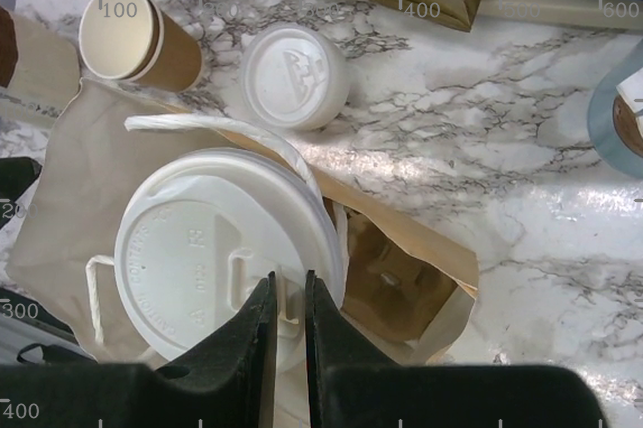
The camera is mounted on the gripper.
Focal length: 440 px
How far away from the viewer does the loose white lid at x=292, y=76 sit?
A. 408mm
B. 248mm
A. 408mm
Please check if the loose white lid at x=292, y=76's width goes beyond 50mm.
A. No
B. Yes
B. Yes
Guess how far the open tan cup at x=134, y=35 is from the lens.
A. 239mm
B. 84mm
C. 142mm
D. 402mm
D. 402mm
